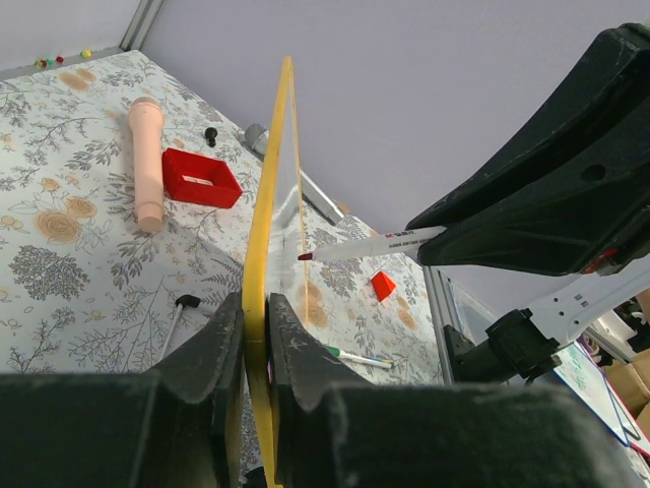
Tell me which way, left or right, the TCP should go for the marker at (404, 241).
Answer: Right.
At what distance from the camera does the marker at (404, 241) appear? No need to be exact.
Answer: 214 mm.
